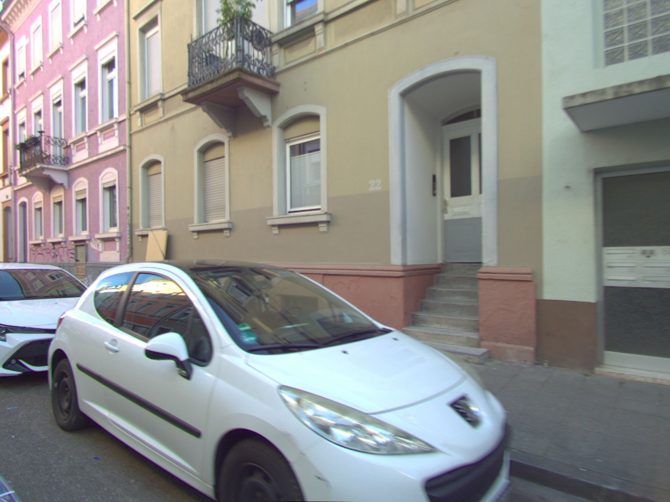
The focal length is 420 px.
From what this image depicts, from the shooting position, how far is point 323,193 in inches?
274

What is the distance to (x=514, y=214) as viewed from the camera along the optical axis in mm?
5201

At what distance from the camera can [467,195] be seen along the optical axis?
7038 millimetres

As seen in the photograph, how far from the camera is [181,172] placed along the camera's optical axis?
9.54 meters

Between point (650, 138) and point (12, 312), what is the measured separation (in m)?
7.31

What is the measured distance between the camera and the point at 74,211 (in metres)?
13.6

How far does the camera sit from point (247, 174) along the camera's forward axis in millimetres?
8131

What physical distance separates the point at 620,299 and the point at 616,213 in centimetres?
91

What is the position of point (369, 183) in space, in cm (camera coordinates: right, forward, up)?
(52, 642, 101)

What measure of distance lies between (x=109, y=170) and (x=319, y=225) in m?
8.19

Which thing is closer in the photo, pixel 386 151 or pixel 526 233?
pixel 526 233

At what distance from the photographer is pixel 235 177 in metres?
8.36

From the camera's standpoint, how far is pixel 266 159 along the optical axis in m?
7.80

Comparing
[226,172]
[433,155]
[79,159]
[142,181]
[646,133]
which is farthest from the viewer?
[79,159]

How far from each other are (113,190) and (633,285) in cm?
1295

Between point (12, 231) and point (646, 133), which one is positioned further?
point (12, 231)

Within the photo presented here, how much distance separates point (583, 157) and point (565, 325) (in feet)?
5.92

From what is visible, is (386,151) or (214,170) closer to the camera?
(386,151)

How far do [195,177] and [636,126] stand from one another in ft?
25.5

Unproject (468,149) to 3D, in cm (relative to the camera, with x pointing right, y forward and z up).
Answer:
(253, 819, 189)

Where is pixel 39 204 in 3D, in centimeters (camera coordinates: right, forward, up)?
(-1171, 1569, 180)

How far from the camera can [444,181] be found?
23.5ft

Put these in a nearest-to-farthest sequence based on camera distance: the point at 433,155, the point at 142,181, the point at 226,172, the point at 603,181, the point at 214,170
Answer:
the point at 603,181 < the point at 433,155 < the point at 226,172 < the point at 214,170 < the point at 142,181
